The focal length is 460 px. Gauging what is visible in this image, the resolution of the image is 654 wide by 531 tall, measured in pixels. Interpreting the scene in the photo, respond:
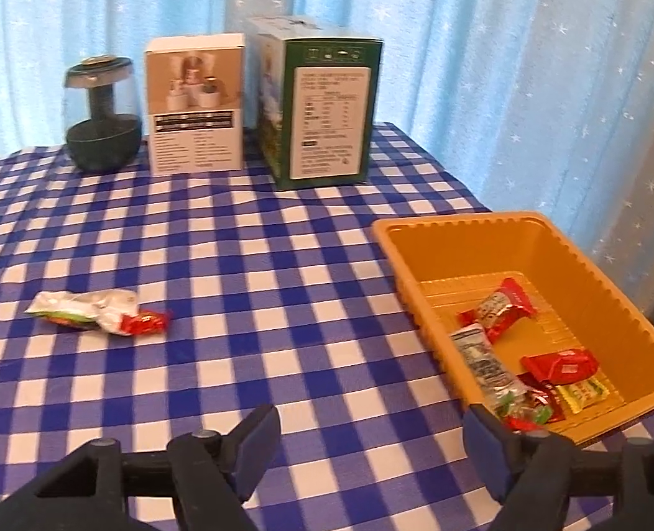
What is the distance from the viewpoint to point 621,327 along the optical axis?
0.368 meters

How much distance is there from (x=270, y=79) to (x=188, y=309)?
1.040 feet

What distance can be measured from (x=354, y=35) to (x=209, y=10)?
44.1 centimetres

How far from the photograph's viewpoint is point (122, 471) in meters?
0.080

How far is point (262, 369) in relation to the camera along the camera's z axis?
37.3cm

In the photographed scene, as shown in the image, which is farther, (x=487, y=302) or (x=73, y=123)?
(x=73, y=123)

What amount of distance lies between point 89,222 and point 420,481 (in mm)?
477

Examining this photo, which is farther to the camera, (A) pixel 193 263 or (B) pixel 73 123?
(B) pixel 73 123

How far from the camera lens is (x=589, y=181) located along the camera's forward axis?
0.990 m

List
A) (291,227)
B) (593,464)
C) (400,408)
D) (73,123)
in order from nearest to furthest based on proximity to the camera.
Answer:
(593,464) < (400,408) < (291,227) < (73,123)

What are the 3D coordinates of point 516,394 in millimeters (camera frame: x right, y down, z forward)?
(151, 102, 339)

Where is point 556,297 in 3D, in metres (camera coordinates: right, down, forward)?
(0.242, 0.032, 0.450)

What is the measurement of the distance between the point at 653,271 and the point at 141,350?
49.37 inches

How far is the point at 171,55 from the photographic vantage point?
540 mm

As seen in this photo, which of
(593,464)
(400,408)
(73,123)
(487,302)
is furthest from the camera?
(73,123)

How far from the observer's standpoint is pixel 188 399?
342 mm

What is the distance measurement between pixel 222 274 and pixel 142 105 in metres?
0.377

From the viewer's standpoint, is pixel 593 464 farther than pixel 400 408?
No

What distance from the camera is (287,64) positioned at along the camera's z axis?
508 mm

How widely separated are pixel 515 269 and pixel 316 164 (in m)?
0.285

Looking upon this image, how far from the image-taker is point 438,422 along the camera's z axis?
13.40 inches

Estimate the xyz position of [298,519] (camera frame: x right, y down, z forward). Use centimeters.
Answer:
(-2.2, 16.4, 27.0)

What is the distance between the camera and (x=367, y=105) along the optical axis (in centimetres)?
57.1
